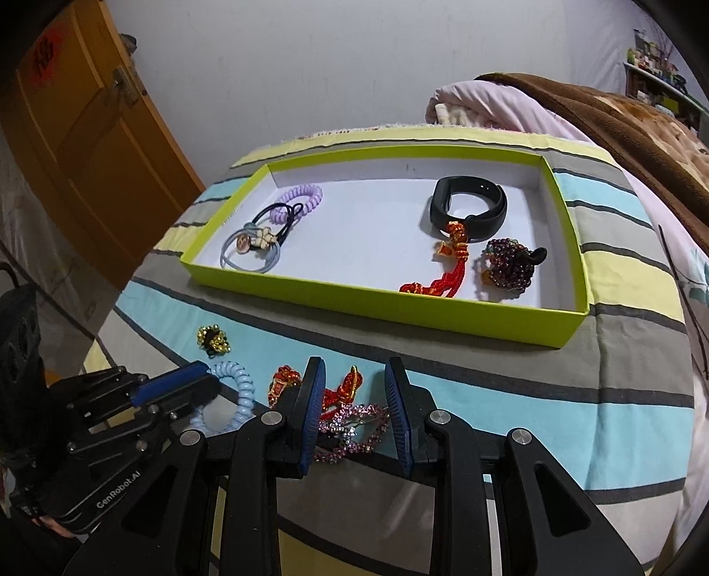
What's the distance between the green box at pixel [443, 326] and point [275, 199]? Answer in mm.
232 mm
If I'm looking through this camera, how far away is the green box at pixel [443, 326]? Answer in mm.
132 mm
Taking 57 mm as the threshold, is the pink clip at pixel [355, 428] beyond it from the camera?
Yes
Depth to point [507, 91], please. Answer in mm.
348 mm
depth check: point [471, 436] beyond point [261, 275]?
No
